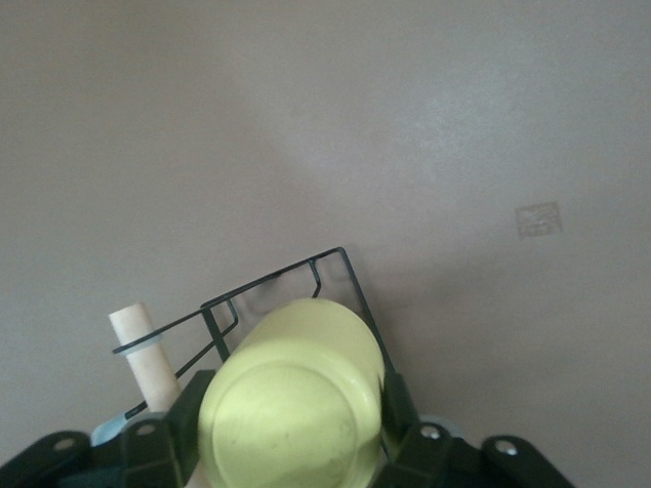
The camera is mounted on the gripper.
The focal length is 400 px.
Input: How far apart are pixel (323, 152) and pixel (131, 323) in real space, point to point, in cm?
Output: 20.3 cm
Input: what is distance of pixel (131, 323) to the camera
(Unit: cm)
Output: 15.9 cm
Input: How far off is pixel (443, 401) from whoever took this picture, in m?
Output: 0.310 m
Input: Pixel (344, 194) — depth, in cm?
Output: 31.4 cm
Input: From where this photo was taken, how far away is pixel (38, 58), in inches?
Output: 14.2 in
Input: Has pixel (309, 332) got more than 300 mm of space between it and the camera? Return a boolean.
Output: false
